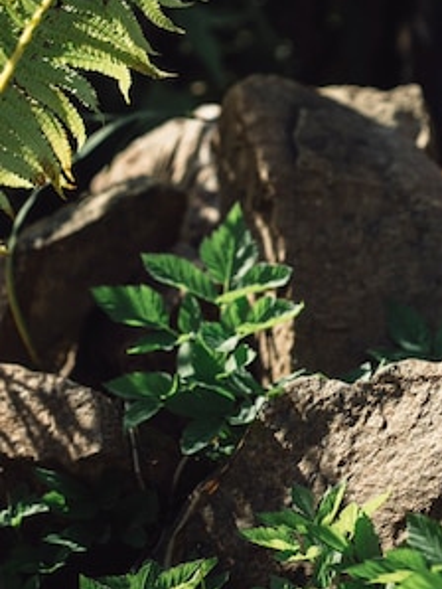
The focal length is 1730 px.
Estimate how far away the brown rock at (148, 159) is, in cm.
310.7
